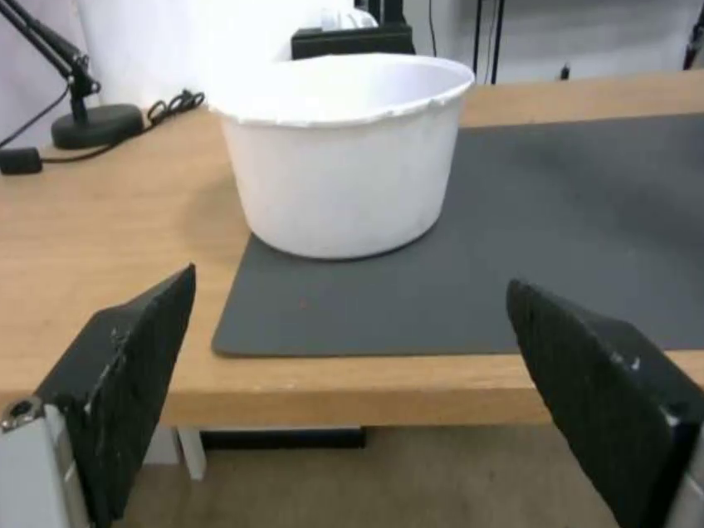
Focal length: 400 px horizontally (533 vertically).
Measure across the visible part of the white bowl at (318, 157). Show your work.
Actual size ~ 18.2 cm
Edge pixels: (232, 162), (453, 150)
Apparent size = sqrt((453 - 232)**2 + (162 - 150)**2) = 221 px
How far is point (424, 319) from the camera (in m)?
0.284
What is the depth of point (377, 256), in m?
0.342
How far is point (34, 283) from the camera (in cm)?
36.1
